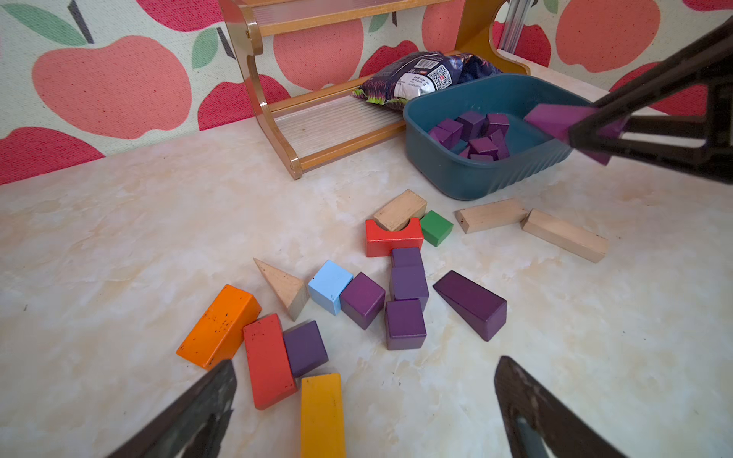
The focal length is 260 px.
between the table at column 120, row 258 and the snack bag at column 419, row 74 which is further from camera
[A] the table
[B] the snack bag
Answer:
B
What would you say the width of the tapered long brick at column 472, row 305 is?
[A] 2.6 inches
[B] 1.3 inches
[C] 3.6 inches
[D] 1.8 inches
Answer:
B
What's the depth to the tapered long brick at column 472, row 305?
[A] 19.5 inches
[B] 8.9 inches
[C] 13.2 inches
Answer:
B
